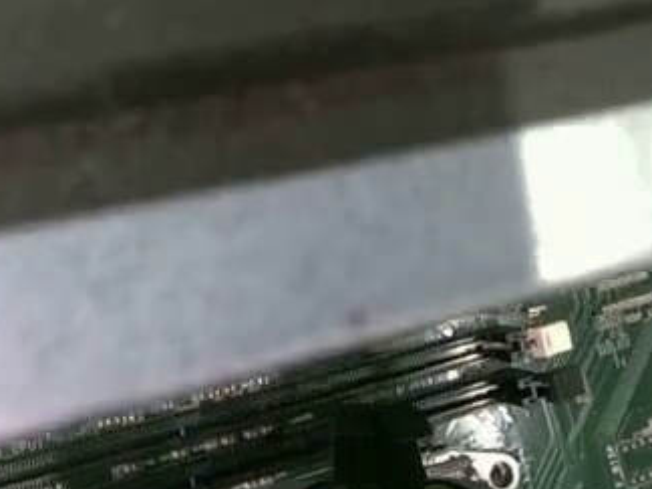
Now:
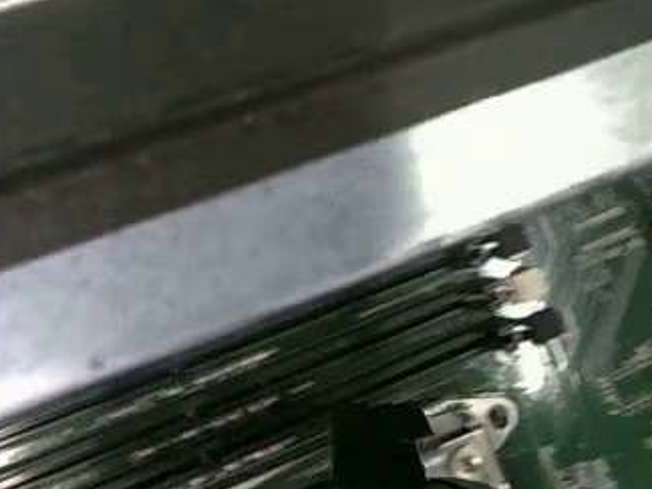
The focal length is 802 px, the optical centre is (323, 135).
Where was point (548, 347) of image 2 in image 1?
[560, 408]
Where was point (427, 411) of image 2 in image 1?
[430, 460]
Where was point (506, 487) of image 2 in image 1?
out of view
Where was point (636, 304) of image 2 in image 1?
out of view
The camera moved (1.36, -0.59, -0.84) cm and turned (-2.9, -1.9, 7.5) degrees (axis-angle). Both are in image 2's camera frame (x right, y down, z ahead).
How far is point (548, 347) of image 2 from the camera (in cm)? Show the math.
Match in image 1: (560, 408)
Lens distortion: small
Without the rotation = (560, 408) rotated by (2.9, 1.9, -7.5) degrees = (616, 332)
Shift in x = 616 - 548 = 68 px
Pixels from centre = 616 - 323 = 293 px
Depth = (focal length × move right - pixels from centre × move ahead) / shift = (802 × 1.36 - 293 × (-0.84)) / 68 = (1090.72 - (-246.12)) / 68 = 1336.84 / 68 = 19.7 cm
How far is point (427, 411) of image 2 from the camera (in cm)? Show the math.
Match in image 1: (430, 460)
Lens distortion: small
Without the rotation = (430, 460) rotated by (2.9, 1.9, -7.5) degrees = (493, 397)
Shift in x = 493 - 427 = 66 px
Pixels from centre = 493 - 323 = 170 px
Depth = (focal length × move right - pixels from centre × move ahead) / shift = (802 × 1.36 - 170 × (-0.84)) / 66 = (1090.72 - (-142.8)) / 66 = 1233.52 / 66 = 18.7 cm
